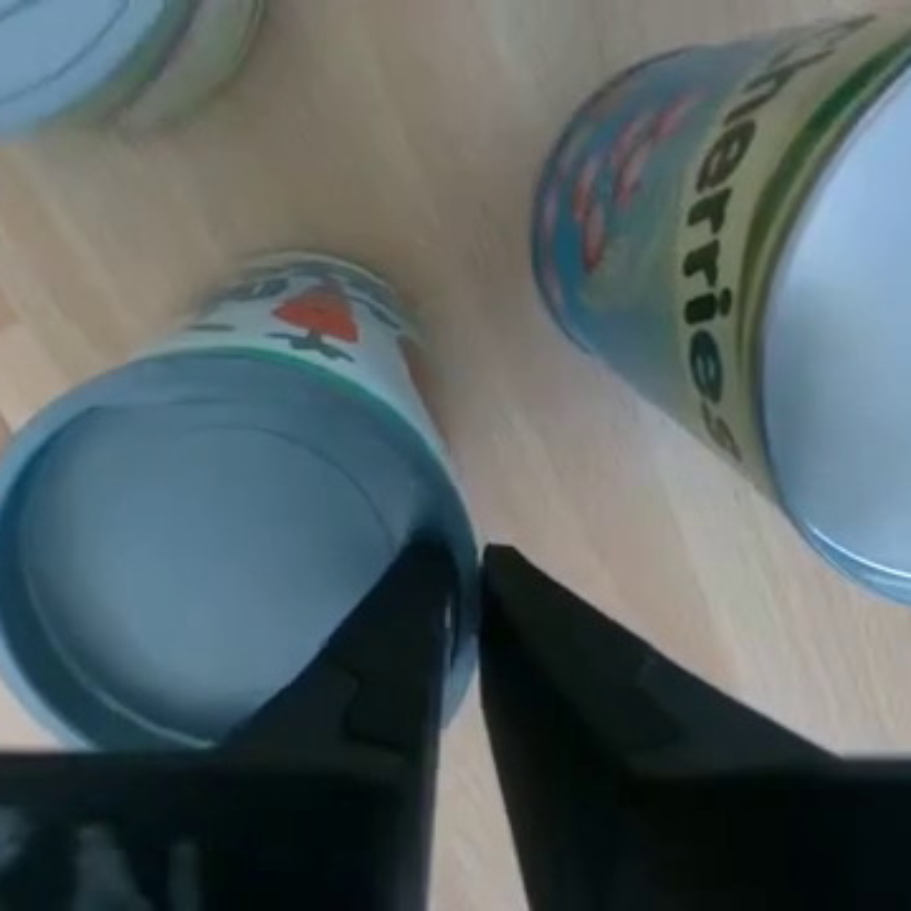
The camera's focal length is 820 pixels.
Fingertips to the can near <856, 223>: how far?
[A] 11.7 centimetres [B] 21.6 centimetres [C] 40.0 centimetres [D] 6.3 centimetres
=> [D]
